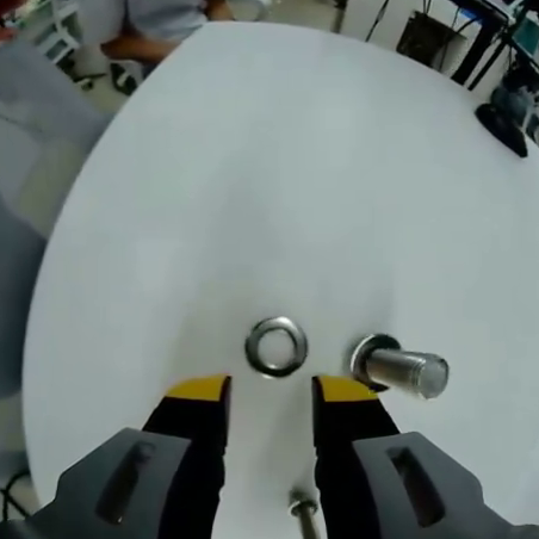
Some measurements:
Input: Does the small washer at [279, 323] measure less than 0.062 meters from side to side? (yes/no)
Output: Yes
Input: In this picture, how far from the camera is the small washer at [279, 323] (m)? Just the number.
Output: 0.143
